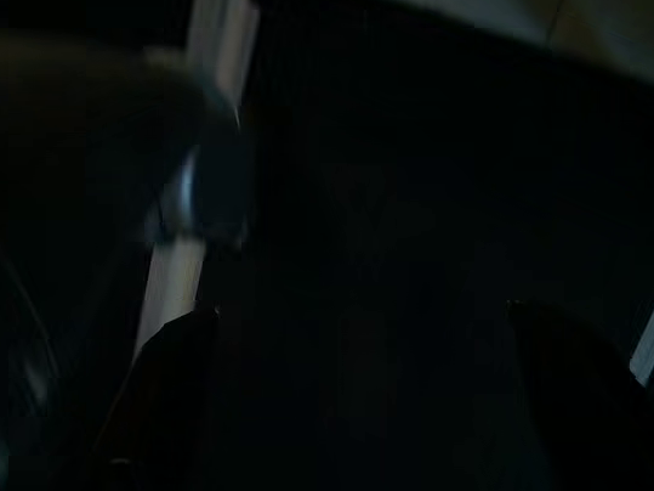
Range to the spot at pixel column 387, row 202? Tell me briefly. I'd estimate 41.9 cm.
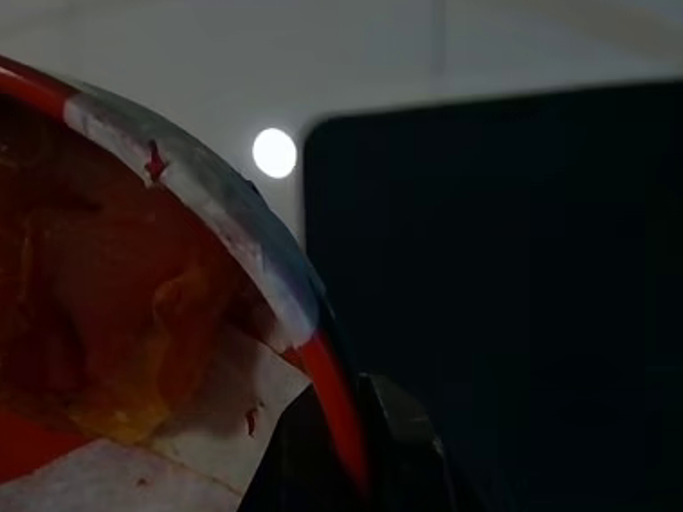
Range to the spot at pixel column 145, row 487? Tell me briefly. I'd estimate 13.2 cm.
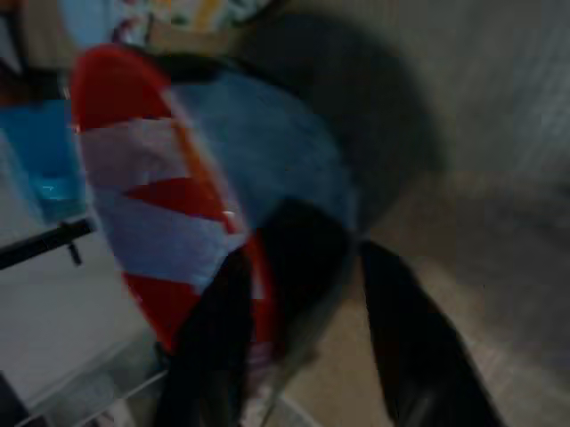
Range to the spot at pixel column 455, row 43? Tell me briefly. I'd estimate 10.6 cm.
